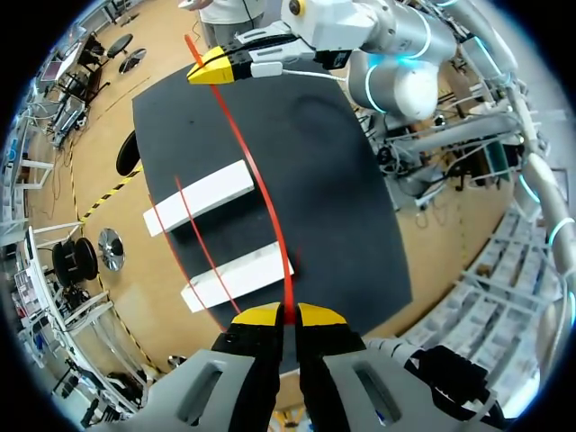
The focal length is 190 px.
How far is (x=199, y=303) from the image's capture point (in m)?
0.395

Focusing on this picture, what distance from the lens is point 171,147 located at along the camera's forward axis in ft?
1.480

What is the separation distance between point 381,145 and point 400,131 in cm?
22.9

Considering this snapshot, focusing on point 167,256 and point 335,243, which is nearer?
point 335,243

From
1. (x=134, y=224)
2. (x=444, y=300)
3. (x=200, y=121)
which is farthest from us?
(x=444, y=300)

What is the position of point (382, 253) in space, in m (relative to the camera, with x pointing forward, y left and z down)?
(0.594, -0.308, 0.105)

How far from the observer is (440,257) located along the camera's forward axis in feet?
5.342

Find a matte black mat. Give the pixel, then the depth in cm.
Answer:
(342, 179), 54.9 cm

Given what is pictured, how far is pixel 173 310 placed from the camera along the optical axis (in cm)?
121.2

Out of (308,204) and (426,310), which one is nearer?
(308,204)

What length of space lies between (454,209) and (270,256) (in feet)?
7.551

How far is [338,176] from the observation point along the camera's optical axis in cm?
54.6

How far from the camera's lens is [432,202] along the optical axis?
5.059ft

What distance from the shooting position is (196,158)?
0.470 m

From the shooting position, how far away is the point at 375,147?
1203 millimetres

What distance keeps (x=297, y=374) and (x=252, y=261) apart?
1.325 meters

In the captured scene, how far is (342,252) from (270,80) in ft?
1.952

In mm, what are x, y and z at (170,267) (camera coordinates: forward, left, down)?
(1186, 909, 338)
